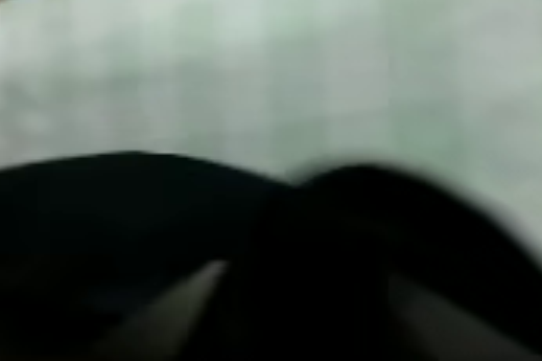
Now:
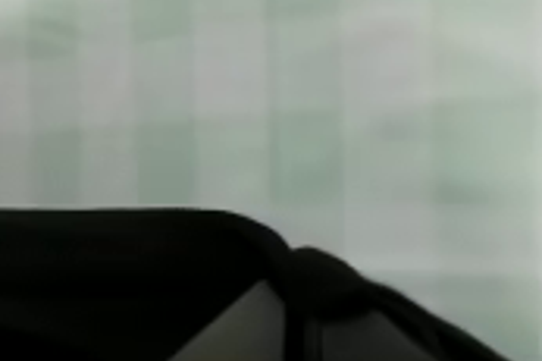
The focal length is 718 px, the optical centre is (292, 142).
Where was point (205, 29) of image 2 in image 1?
[327, 33]
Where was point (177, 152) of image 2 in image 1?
[301, 147]
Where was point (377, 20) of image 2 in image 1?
[487, 11]
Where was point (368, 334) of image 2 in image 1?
on the gripper
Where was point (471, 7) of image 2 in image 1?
out of view
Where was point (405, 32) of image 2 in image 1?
[514, 20]
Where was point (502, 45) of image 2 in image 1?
out of view
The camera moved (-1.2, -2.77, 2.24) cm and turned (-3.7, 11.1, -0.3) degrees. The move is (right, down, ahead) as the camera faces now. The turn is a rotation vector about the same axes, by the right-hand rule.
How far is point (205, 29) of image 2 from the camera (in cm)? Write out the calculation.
Same point in image 1: (327, 33)
Lens distortion: small
Without the rotation = (327, 33) rotated by (3.7, -11.1, 0.3) degrees = (187, -17)
Shift in y = -17 - 29 = -46 px
Pixels from centre = -17 - 142 = -159 px
Depth = (focal length · move down - pixels from centre · move ahead) / shift = (718 · (-2.77) - (-159) · 2.24) / (-46) = (-1988.86 - (-356.16)) / (-46) = -1632.7 / (-46) = 35.5 cm
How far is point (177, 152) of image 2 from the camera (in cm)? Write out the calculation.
Same point in image 1: (301, 147)
Lens distortion: small
Without the rotation = (301, 147) rotated by (3.7, -11.1, 0.3) degrees = (160, 100)
Shift in y = 100 - 152 = -52 px
Pixels from centre = 100 - 142 = -42 px
Depth = (focal length · move down - pixels from centre · move ahead) / shift = (718 · (-2.77) - (-42) · 2.24) / (-52) = (-1988.86 - (-94.08)) / (-52) = -1894.78 / (-52) = 36.4 cm
